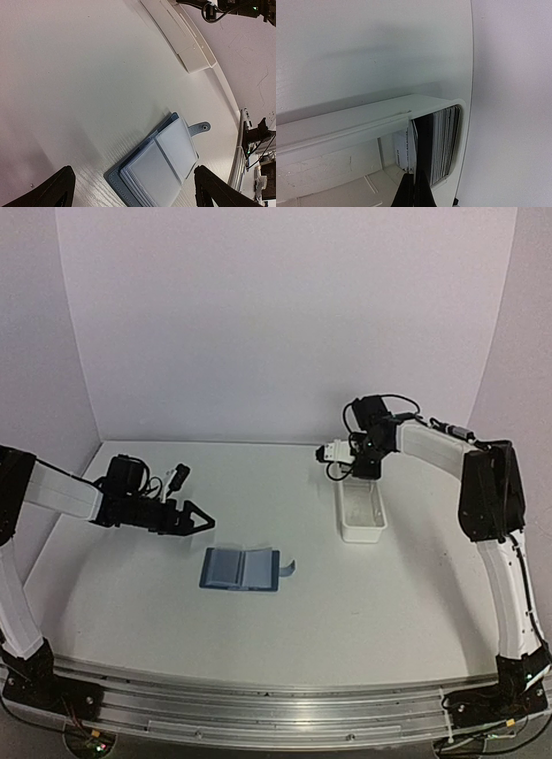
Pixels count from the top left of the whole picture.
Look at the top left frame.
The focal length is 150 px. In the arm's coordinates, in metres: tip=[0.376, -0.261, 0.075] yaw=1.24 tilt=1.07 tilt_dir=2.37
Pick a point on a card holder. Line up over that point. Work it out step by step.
Card holder: at (164, 159)
Going straight down, the gripper lands at: (95, 173)
Offset right in the image ~ 0.094 m
Offset up in the image ~ 0.019 m
Image right, in the arm's axes = (cos(yaw), sin(yaw)) = (cos(1.24), sin(1.24)) = (0.325, 0.946)
Image up, in the arm's axes = (-sin(yaw), cos(yaw)) = (-0.946, 0.325)
Move = offset right * image right + offset up * image up = 0.094 * (0.325, 0.946) + 0.019 * (-0.946, 0.325) = (0.013, 0.095) m
Goal = tip + move = (0.376, -0.261) + (0.013, 0.095) = (0.389, -0.166) m
Distance to move = sqrt(0.013**2 + 0.095**2) = 0.096 m
Lined up to begin with (within 0.02 m)? 0.096 >= 0.02, so no
